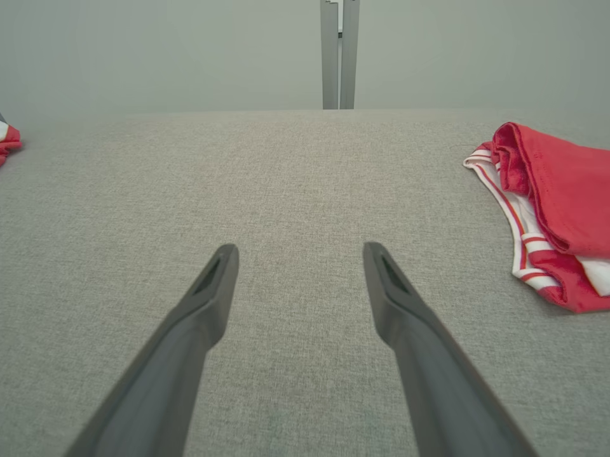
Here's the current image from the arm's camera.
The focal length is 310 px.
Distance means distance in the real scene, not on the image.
Determine the distance from the spot at pixel (82, 140) to the spot at pixel (264, 409). Round it. around 44 centimetres
How far apart are the spot at pixel (495, 325) and the spot at pixel (286, 105) in real space, point to point? Round it. around 70 centimetres
What depth would a depth sensor at the camera report for the spot at pixel (117, 100)? Round it. around 81 centimetres
Which is closer: the spot at pixel (100, 171), the spot at pixel (82, 140)? the spot at pixel (100, 171)
Judge whether the spot at pixel (95, 266) lies more than 40 centimetres away from the camera. (Y/N) N
